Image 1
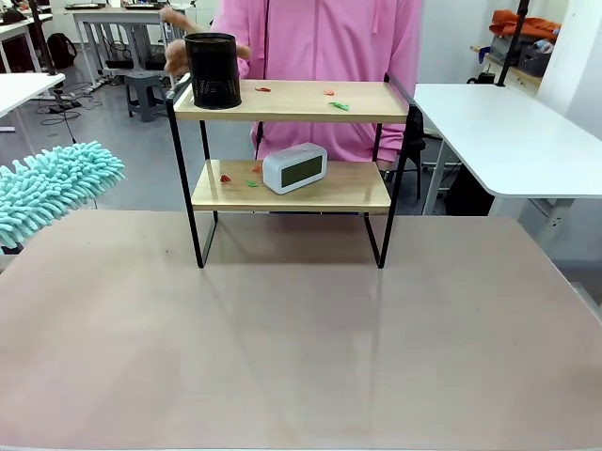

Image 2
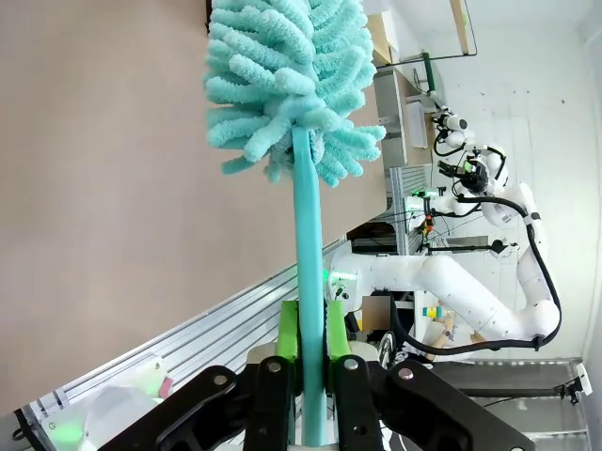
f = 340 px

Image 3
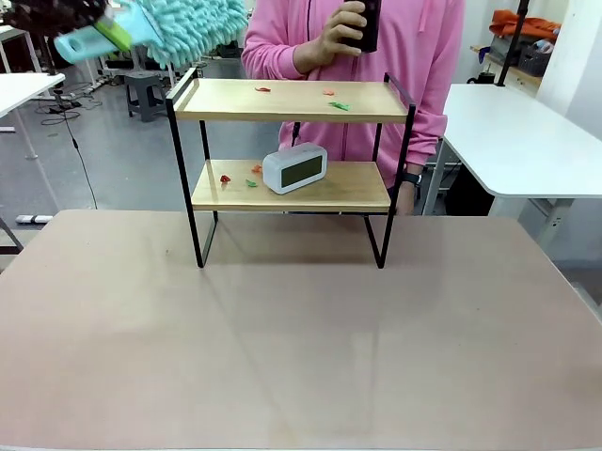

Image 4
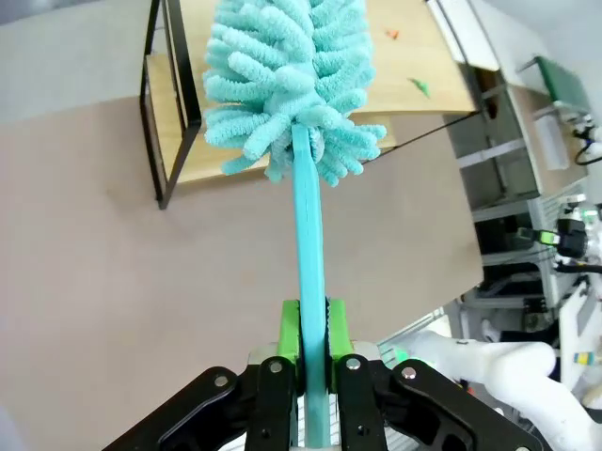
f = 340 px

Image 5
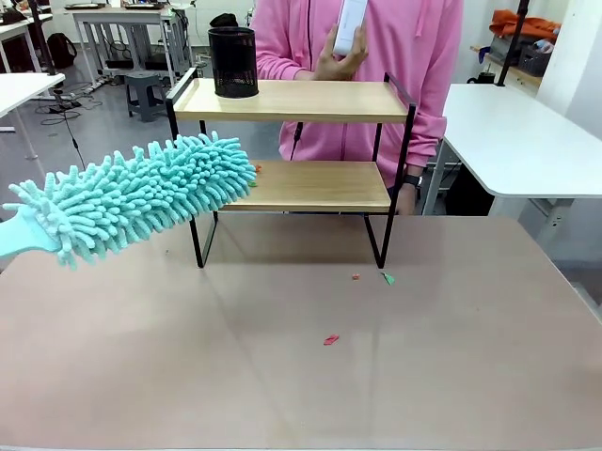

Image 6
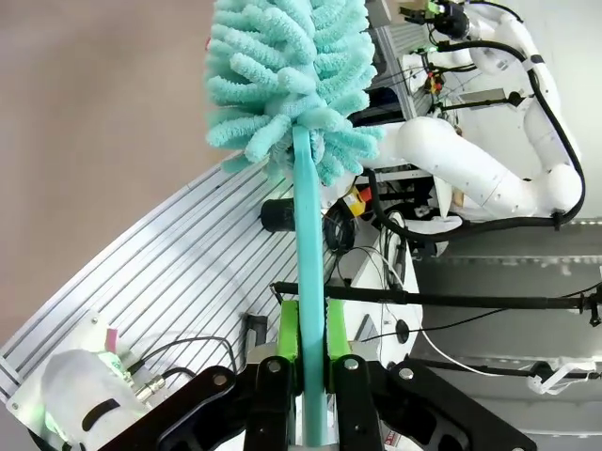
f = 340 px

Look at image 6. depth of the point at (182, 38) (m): 0.454
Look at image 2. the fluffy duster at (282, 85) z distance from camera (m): 0.117
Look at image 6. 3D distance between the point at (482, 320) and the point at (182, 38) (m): 3.165
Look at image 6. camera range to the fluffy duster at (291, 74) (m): 0.111
